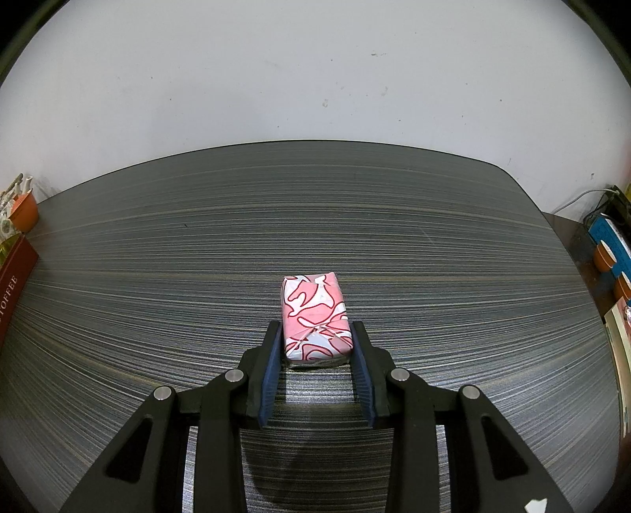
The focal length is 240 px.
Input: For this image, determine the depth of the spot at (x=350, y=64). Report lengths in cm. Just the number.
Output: 21.4
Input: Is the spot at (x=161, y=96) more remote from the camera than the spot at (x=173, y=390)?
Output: Yes
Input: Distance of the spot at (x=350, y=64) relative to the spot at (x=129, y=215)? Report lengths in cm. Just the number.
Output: 31.2
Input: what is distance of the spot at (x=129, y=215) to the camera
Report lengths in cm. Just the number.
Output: 21.1
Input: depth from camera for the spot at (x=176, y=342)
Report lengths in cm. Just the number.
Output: 12.4
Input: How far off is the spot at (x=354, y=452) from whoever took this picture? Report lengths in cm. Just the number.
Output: 8.8
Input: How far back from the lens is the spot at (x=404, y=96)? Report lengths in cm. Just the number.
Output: 24.1
